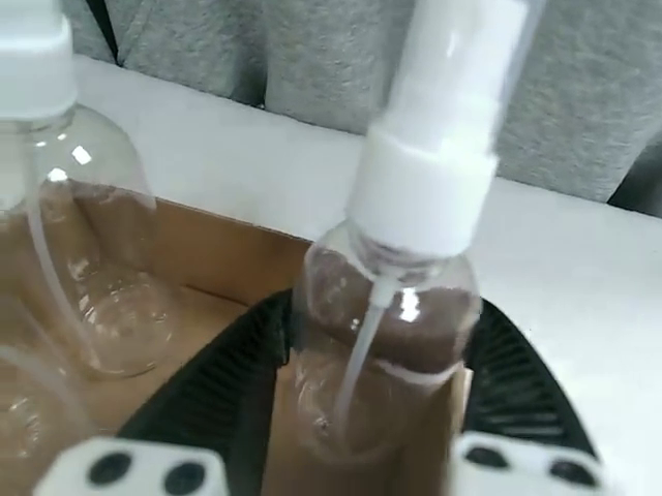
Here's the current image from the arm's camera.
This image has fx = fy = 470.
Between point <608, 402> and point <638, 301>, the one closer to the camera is point <608, 402>.
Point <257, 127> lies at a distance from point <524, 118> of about 14.3 cm.
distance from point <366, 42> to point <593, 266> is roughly 15.3 cm
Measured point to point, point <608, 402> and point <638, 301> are 6.0 cm apart.
